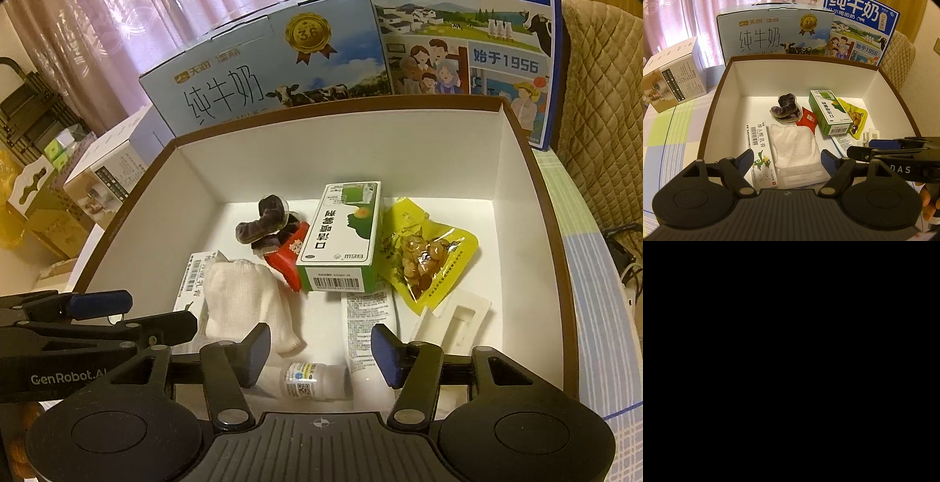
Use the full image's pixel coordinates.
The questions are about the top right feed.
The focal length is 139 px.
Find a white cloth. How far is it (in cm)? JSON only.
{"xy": [795, 146], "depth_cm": 21.7}
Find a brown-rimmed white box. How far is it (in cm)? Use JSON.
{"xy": [713, 104], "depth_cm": 17.1}
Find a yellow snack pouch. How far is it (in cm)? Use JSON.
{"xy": [856, 117], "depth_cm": 29.4}
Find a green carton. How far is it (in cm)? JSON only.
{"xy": [830, 111], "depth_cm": 26.0}
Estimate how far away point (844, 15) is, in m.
0.289
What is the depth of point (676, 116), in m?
0.278
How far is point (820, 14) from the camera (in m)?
0.253
